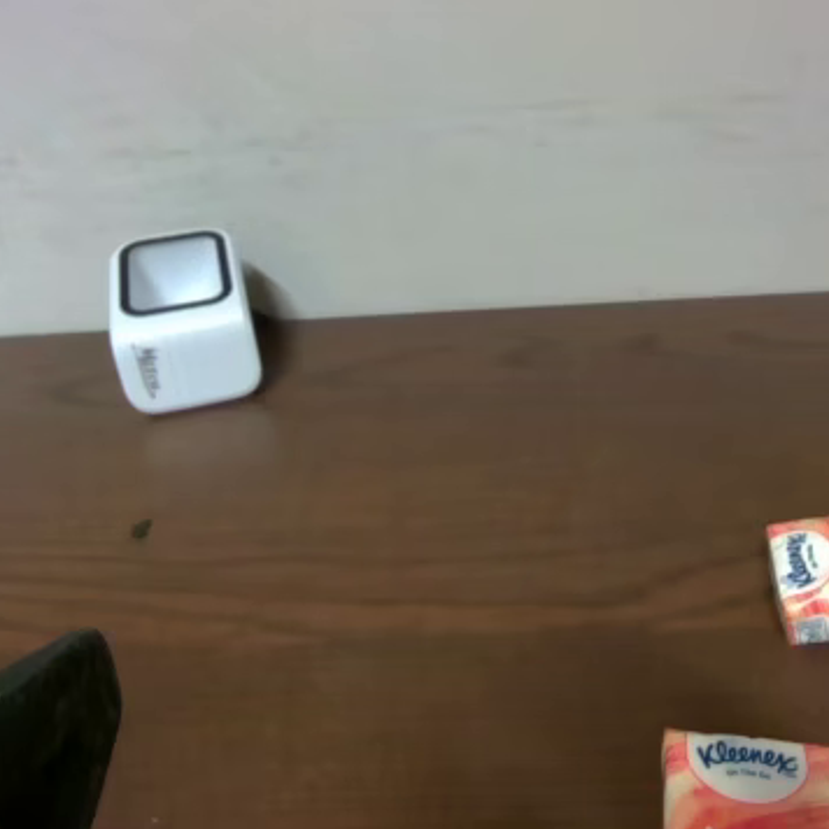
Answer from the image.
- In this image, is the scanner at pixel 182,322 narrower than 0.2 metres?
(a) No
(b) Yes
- b
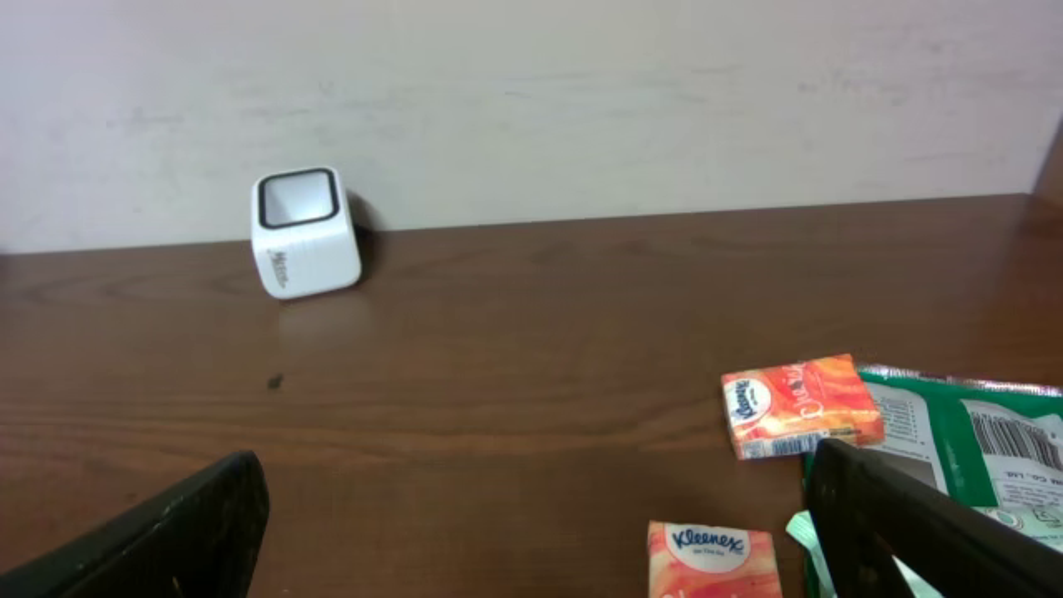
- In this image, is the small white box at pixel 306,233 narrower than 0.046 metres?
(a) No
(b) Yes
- a
